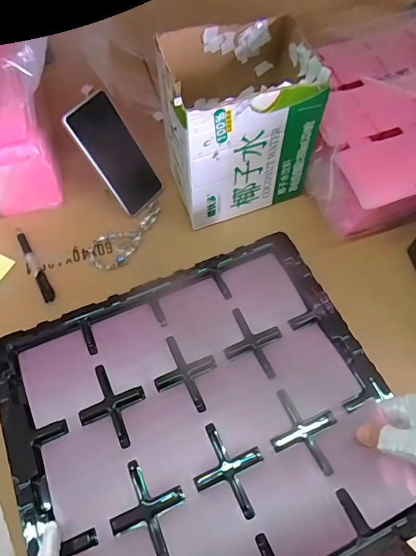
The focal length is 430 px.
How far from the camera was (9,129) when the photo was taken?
0.51m

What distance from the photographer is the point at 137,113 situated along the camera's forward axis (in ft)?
2.43

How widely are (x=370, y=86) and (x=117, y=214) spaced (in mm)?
412

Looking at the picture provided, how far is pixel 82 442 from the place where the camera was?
16.61 inches

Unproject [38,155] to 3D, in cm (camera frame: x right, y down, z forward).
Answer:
(-22.3, -16.1, 56.0)

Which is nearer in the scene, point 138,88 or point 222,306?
point 222,306

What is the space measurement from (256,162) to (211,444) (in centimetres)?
35.4

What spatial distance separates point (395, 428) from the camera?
37.4cm

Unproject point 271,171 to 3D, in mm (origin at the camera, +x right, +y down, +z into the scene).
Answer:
(87, -146, 588)

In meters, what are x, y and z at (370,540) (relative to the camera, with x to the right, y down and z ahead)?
(0.142, 0.229, 0.371)

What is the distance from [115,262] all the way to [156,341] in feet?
0.56

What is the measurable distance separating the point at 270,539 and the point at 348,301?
338mm

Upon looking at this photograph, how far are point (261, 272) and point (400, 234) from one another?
0.22 meters

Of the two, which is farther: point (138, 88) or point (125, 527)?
point (138, 88)

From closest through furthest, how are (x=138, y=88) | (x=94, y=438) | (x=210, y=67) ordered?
(x=94, y=438) < (x=210, y=67) < (x=138, y=88)

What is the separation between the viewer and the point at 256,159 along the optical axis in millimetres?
559

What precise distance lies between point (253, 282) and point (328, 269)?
0.540ft

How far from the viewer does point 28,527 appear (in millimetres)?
381

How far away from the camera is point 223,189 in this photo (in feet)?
1.91

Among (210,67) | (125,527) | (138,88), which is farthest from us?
(138,88)

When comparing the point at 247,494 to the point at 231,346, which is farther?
the point at 231,346

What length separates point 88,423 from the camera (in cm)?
43.1

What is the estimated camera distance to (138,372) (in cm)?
45.8
